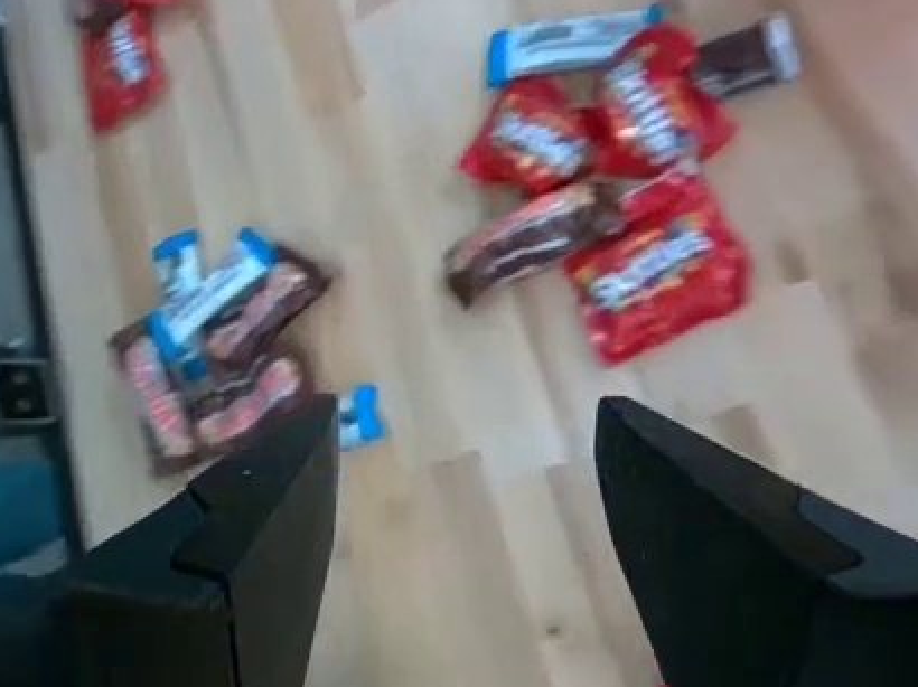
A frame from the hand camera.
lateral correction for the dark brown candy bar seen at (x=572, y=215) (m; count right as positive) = 0.063
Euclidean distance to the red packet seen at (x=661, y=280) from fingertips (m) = 0.255
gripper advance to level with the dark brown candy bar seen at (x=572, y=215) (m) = 0.251
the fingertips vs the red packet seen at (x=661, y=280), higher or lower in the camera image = lower
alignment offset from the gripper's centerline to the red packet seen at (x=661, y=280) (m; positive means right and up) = (0.103, -0.049)
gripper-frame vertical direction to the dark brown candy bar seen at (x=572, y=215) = down
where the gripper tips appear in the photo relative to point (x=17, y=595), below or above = above
